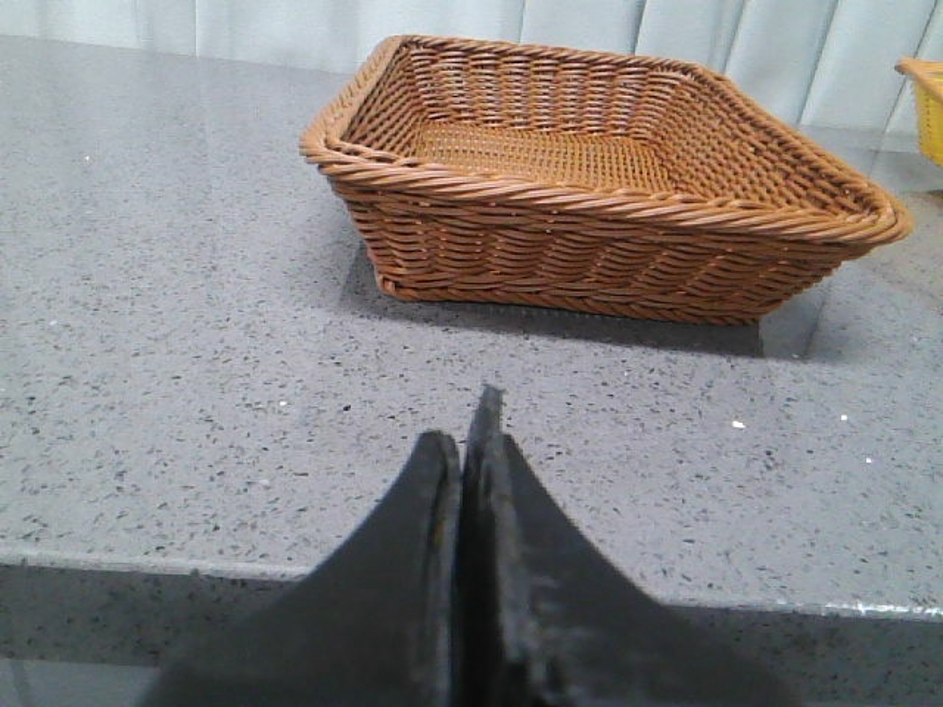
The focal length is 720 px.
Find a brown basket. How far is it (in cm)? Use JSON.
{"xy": [705, 217], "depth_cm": 25.8}
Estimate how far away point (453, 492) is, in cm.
9.7
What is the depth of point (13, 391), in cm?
23.2
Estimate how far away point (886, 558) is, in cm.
20.7
